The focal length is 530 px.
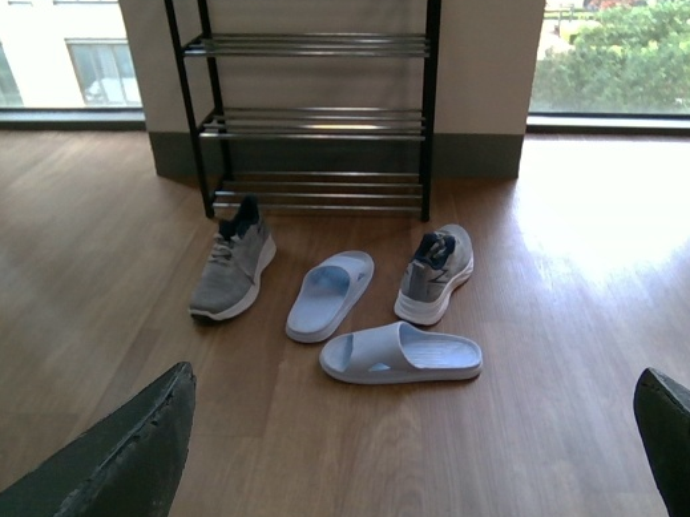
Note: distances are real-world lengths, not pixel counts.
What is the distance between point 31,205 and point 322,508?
42.55 inches

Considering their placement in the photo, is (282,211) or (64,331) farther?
(282,211)

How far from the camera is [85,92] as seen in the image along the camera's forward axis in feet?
5.77

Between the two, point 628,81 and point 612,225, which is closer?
point 612,225

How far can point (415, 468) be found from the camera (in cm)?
67.2

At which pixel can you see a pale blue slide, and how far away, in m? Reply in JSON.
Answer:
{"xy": [330, 294], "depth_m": 0.929}

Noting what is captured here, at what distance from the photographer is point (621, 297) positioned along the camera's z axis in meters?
0.94

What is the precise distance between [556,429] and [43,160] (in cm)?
151.5

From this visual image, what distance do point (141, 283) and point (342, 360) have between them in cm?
45.4

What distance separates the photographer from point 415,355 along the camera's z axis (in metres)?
0.80

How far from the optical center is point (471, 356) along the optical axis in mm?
803

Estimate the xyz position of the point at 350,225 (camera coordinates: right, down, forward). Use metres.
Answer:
(0.013, -0.074, 1.190)

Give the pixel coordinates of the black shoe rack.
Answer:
(307, 47)

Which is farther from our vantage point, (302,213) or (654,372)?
(302,213)

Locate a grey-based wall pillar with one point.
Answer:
(479,45)

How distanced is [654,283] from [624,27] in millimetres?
993

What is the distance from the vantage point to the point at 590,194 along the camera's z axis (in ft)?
4.22

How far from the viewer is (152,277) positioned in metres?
1.04

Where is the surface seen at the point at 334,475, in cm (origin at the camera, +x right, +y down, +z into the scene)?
(-1.3, 27.6, 67.1)

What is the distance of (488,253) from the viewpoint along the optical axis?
1.08m
